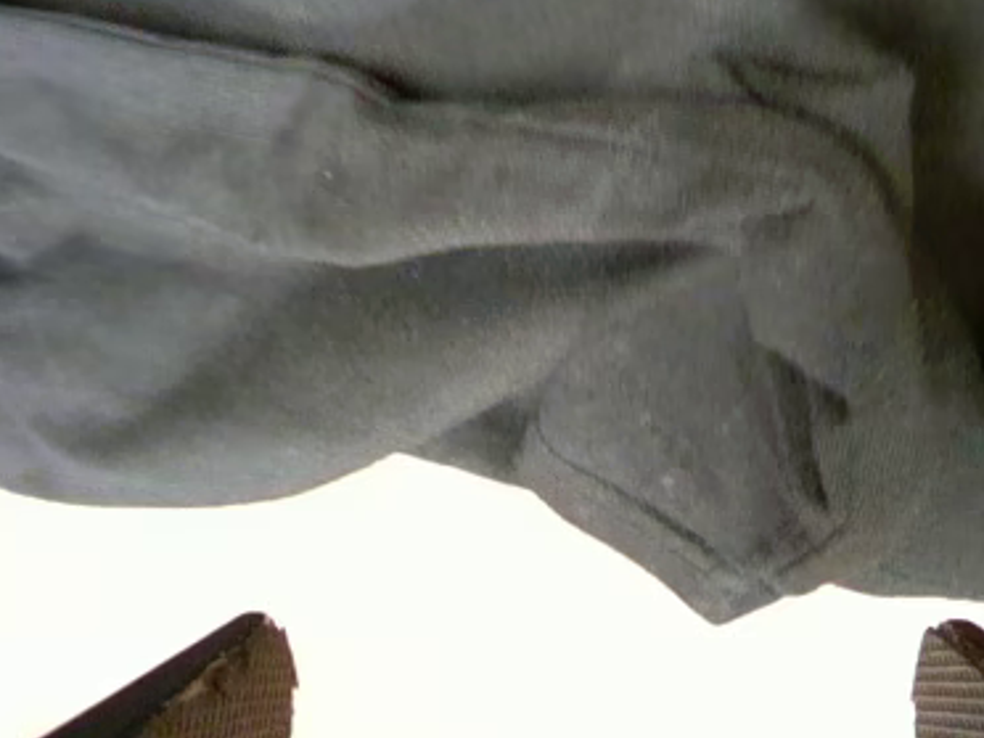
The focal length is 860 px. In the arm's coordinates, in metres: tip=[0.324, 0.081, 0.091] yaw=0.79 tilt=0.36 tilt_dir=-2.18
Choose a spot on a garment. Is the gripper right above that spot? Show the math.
Garment: pixel (982, 85)
Going straight down, the gripper lands at: (774, 302)
Offset right in the image: about 0.031 m
Offset up in the image: about 0.047 m
Image right, in the arm's axes = (cos(yaw), sin(yaw)) = (cos(0.79), sin(0.79)) = (0.704, 0.710)
Image up, in the arm's axes = (-sin(yaw), cos(yaw)) = (-0.710, 0.704)
Move = offset right * image right + offset up * image up = 0.031 * (0.704, 0.710) + 0.047 * (-0.710, 0.704) = (-0.012, 0.055) m
New position = tip + move = (0.324, 0.081) + (-0.012, 0.055) = (0.312, 0.136) m
Distance to move = sqrt((-0.012)^2 + 0.055^2) = 0.056 m
Lined up (within 0.02 m)? 0.056 >= 0.02, so no
